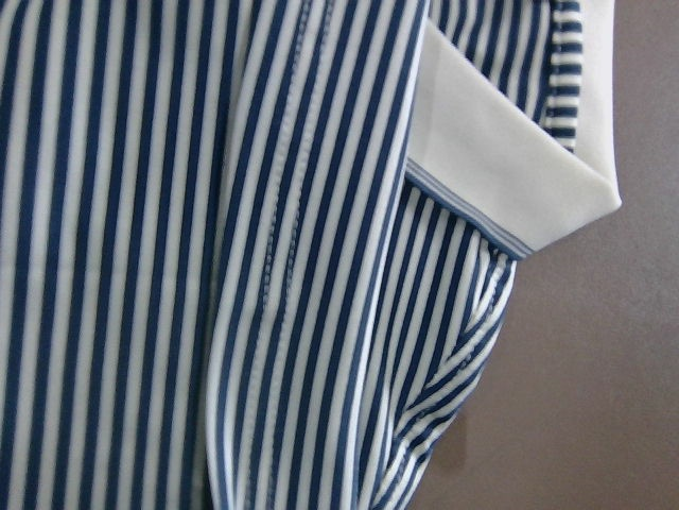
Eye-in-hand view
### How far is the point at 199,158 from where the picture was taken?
13.1 centimetres

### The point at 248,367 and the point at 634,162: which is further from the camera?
the point at 634,162

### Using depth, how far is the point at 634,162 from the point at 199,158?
15.6 centimetres

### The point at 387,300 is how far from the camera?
15.0 centimetres

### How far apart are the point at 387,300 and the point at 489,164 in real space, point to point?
5.3 centimetres

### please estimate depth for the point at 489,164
15.2 centimetres

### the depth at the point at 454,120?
15.0 centimetres

